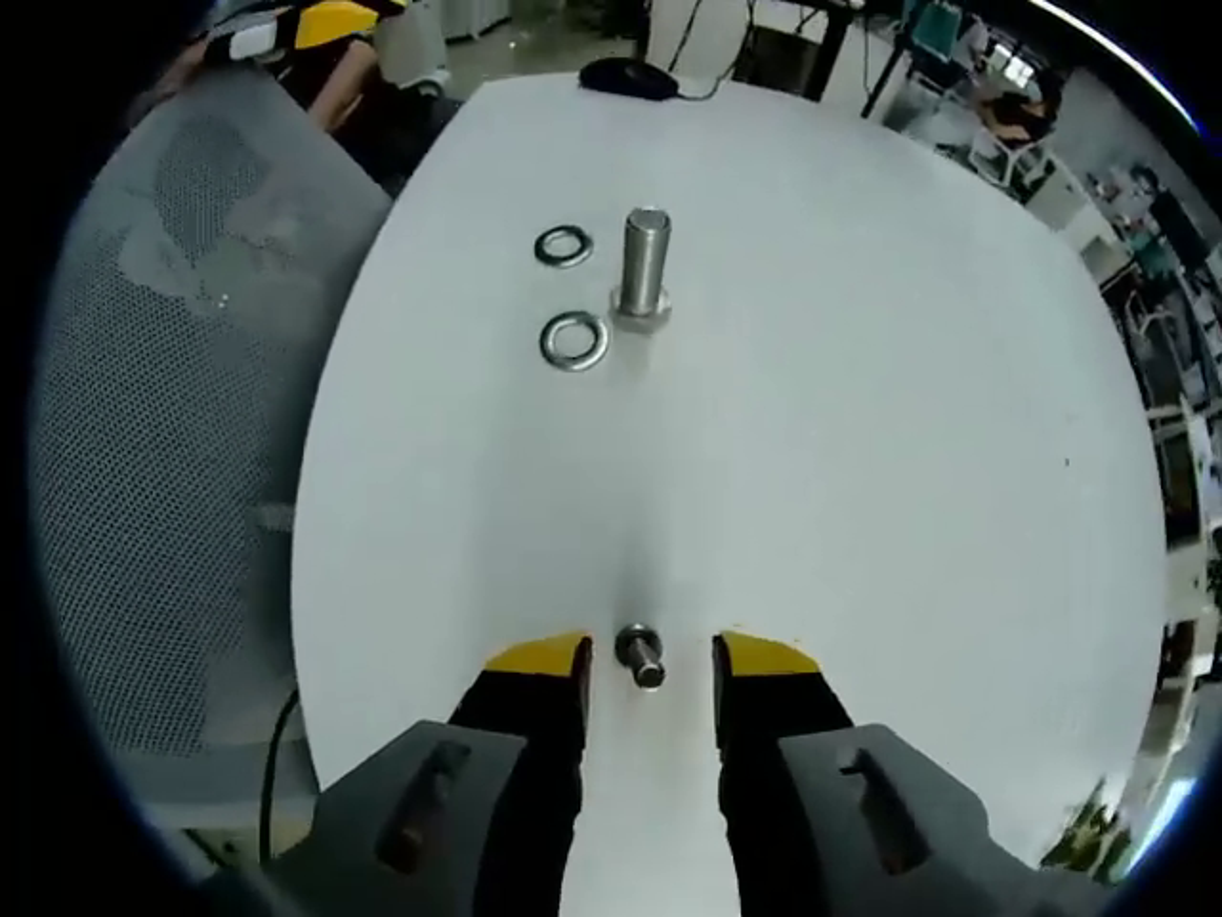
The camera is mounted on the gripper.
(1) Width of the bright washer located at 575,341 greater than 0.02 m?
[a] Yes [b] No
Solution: a
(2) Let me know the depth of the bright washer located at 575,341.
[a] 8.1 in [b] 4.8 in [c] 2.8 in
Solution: a
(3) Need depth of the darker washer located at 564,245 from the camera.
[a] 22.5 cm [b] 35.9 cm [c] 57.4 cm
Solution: a
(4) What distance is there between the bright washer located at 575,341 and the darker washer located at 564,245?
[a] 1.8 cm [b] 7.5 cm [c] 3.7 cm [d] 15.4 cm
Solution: b
